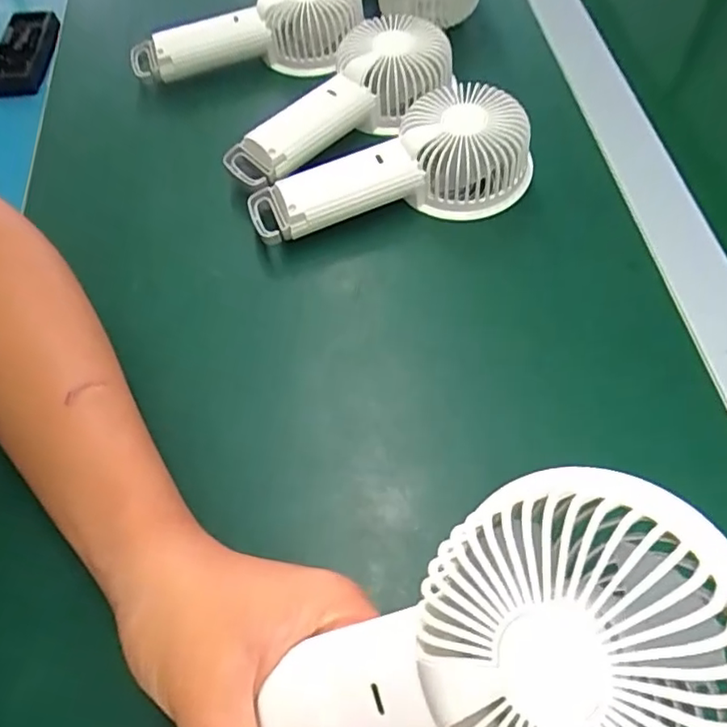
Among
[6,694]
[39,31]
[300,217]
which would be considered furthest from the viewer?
[39,31]

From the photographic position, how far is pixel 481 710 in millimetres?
149

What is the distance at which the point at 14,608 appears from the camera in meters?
0.270

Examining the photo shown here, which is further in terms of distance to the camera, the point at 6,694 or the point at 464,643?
the point at 6,694

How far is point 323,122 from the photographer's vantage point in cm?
41.2

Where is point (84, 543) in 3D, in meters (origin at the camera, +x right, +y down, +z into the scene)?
(-0.113, 0.073, 0.236)

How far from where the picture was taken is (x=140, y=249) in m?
0.379

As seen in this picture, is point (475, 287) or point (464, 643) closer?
point (464, 643)

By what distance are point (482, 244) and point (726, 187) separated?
4.096ft

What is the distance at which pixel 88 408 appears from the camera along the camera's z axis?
0.848ft

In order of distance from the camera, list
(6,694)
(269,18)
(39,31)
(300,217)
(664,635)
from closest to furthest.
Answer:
(664,635) → (6,694) → (300,217) → (269,18) → (39,31)

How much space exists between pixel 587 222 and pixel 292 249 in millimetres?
193

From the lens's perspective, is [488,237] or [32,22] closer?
[488,237]

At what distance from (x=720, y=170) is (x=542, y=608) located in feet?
4.829

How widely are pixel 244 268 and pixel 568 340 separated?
0.653 feet

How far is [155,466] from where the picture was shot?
25.8cm

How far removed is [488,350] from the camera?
33.2cm

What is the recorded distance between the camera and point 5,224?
0.308 m

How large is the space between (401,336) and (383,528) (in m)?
0.112

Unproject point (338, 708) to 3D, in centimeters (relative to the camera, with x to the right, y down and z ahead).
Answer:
(-0.8, 10.6, 17.9)

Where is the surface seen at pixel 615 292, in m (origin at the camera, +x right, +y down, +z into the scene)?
(0.151, -0.042, 0.350)

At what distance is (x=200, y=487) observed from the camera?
307mm

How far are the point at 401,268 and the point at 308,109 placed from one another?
137mm
